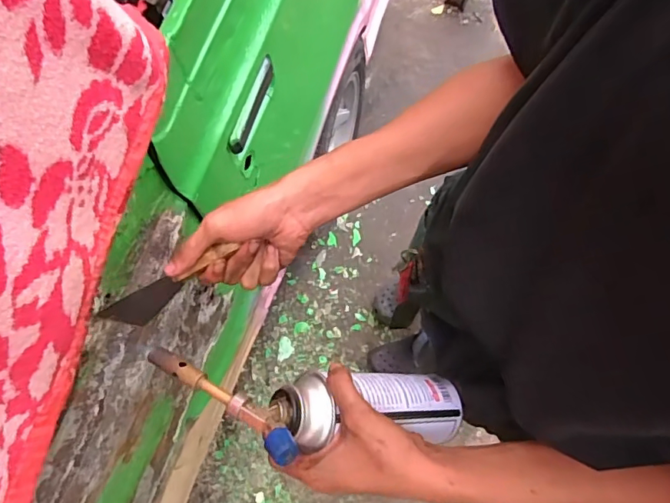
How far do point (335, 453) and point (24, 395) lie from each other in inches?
9.00

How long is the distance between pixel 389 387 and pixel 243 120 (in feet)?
1.098

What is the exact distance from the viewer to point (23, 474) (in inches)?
14.89

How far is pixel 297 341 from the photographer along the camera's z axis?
1.365 m

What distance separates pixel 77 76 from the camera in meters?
0.327

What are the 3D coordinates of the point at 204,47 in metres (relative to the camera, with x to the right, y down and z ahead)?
(-0.127, -0.198, 0.484)

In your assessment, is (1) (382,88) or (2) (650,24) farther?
(1) (382,88)

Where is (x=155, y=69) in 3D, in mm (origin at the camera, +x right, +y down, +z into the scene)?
(-140, -142, 388)

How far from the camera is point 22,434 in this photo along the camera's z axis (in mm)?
368

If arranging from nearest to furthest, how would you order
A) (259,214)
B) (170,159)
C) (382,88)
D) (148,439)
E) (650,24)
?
(650,24) → (259,214) → (170,159) → (148,439) → (382,88)

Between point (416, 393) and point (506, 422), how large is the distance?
0.286ft

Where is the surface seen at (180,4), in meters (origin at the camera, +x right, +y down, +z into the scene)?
(-0.135, -0.216, 0.434)

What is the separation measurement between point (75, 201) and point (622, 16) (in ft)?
1.159

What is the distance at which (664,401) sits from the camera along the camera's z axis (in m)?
0.262

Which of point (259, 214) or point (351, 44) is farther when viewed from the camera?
point (351, 44)

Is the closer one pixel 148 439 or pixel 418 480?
pixel 418 480

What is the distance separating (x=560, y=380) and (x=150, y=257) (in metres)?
0.374

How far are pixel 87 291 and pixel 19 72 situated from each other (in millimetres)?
165

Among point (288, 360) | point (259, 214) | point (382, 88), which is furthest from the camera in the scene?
point (382, 88)

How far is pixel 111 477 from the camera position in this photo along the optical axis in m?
0.534

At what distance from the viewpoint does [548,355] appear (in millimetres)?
333

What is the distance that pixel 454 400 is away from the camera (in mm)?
470

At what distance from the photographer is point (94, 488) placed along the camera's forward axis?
0.502 meters
